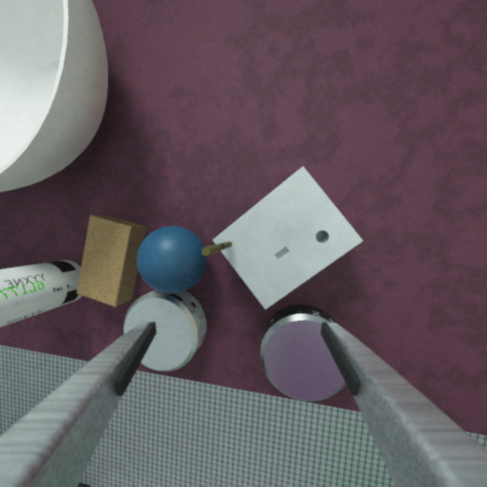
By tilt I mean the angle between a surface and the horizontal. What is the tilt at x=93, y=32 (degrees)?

Around 75°.

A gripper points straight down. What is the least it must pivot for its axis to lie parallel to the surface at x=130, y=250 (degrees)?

Around 1°.

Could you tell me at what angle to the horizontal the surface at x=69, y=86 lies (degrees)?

Around 86°.

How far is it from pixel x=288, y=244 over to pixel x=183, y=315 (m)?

Around 0.126 m.

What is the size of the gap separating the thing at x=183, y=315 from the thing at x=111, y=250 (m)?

Around 0.016 m.

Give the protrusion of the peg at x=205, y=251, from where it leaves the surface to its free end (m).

Around 0.062 m.

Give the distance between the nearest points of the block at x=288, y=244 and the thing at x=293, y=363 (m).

Around 0.020 m.

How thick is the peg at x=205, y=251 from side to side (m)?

Around 0.006 m.

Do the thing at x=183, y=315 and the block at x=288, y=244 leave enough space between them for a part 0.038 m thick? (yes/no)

Yes.

